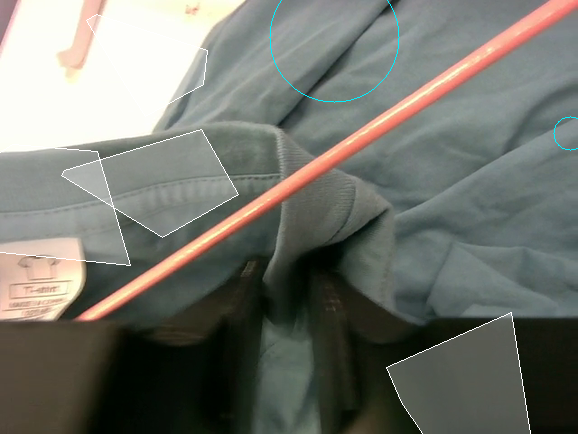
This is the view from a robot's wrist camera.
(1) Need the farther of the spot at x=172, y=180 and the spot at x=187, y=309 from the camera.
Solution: the spot at x=172, y=180
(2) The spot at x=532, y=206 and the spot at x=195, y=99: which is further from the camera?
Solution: the spot at x=195, y=99
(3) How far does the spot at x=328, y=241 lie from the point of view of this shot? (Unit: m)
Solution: 0.116 m
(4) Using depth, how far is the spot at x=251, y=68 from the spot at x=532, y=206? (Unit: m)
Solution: 0.182 m
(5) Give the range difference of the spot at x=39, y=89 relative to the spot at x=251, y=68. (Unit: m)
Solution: 0.148 m
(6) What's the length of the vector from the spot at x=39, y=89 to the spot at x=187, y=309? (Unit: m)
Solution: 0.417 m
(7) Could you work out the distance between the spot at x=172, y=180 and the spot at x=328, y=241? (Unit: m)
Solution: 0.053 m
